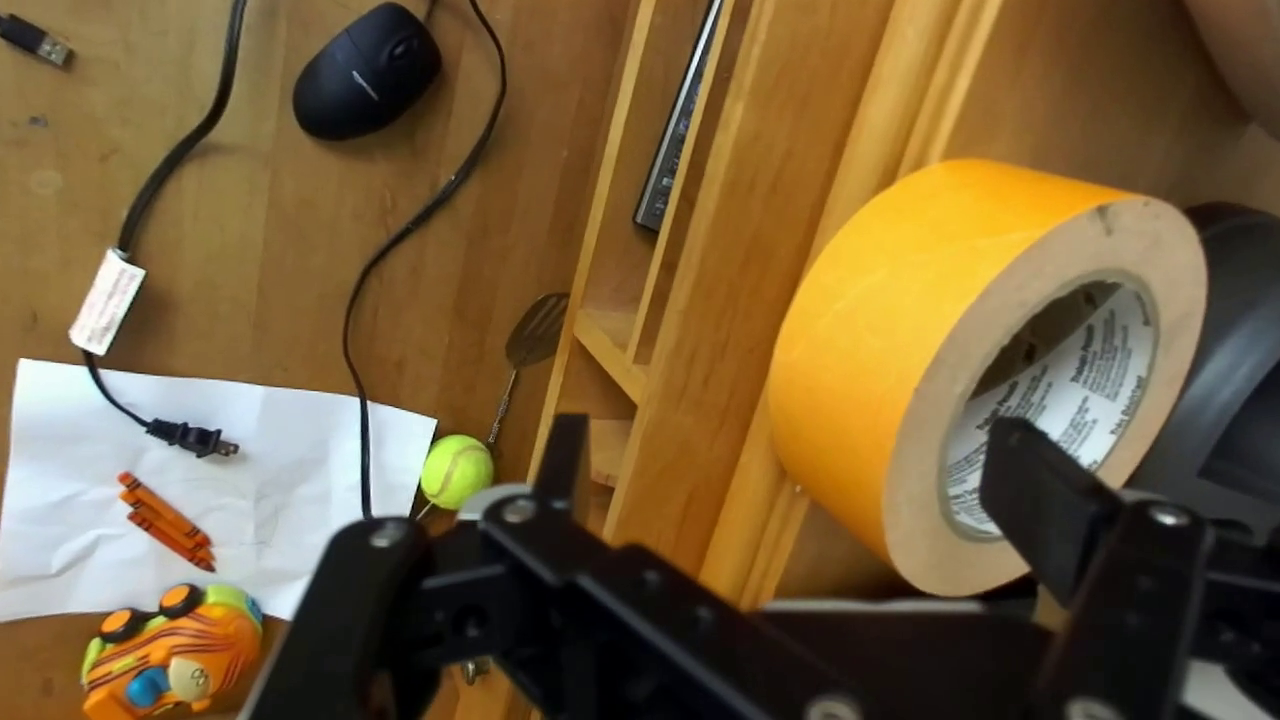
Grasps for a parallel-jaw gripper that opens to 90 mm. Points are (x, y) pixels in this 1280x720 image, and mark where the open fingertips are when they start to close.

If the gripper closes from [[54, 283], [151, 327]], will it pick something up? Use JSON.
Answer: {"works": true}

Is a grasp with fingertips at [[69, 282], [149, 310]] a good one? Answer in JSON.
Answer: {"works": true}

